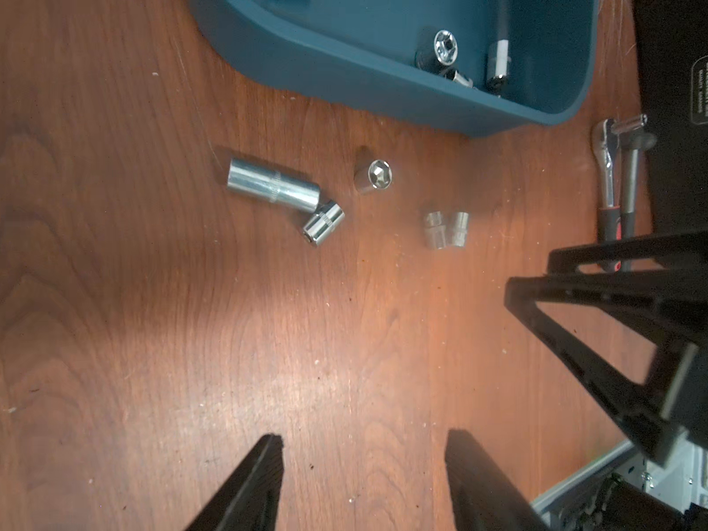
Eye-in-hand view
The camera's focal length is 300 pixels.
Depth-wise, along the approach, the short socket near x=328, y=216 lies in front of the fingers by 4 inches.
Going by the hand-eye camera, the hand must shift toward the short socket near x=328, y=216 up.
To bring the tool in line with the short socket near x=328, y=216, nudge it left.
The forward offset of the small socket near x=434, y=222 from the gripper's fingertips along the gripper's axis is 6 inches.
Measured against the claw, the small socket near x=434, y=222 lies right.
